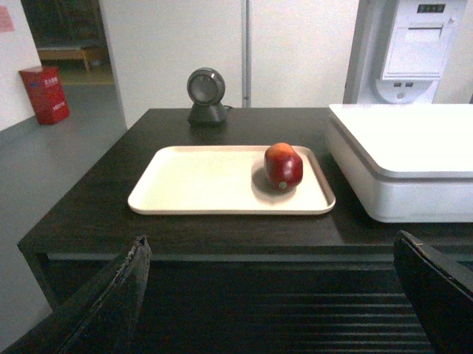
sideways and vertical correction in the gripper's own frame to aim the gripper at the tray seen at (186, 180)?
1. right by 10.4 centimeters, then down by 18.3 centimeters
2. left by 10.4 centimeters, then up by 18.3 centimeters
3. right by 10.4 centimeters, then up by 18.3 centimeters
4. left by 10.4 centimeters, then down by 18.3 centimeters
4
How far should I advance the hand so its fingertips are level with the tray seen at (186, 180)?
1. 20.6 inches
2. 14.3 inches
2
